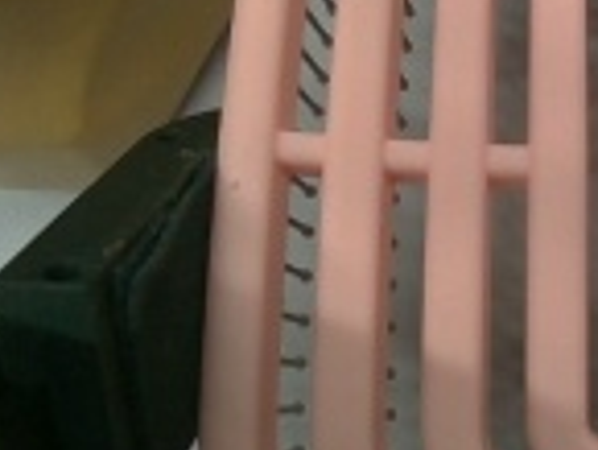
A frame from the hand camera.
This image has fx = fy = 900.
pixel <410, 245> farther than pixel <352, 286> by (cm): 3.1
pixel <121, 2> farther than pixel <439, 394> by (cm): 3.0
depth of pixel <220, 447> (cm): 8.3
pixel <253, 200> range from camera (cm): 8.6
